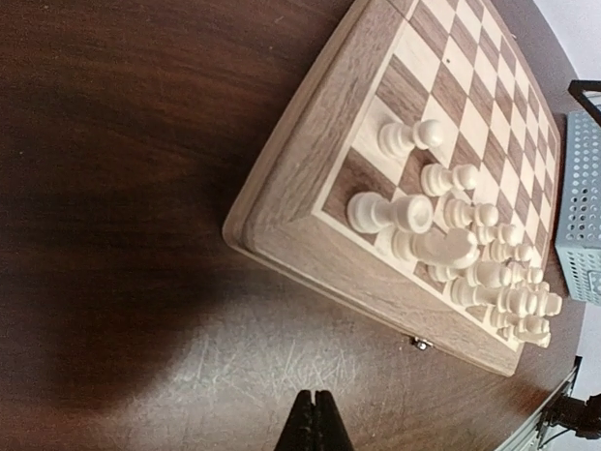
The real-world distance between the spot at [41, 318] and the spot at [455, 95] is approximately 22.9 centimetres.
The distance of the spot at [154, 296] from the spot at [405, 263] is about 10.9 centimetres.
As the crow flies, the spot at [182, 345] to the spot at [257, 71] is 12.0 centimetres.
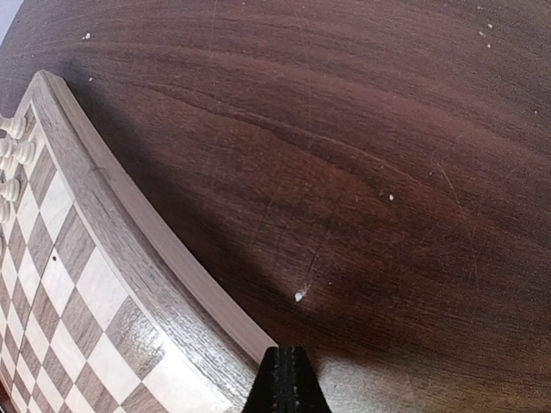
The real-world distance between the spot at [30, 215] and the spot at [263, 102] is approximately 16.1 centimetres.
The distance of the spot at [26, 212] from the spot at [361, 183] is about 20.1 centimetres.
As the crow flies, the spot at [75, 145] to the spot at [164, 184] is 5.7 centimetres.
